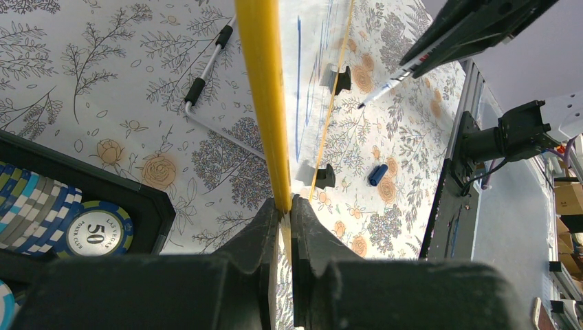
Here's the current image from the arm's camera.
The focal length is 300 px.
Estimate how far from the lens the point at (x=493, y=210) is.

About 64.1 cm.

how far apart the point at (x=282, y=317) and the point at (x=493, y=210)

About 57.7 cm.

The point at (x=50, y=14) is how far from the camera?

About 22.4 cm.

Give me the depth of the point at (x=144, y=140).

About 24.5 cm.

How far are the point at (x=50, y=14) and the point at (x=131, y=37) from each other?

About 5.5 cm.

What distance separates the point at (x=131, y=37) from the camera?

About 25.7 cm.

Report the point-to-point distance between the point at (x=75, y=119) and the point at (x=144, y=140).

About 4.9 cm.

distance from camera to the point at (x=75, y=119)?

About 21.8 cm.

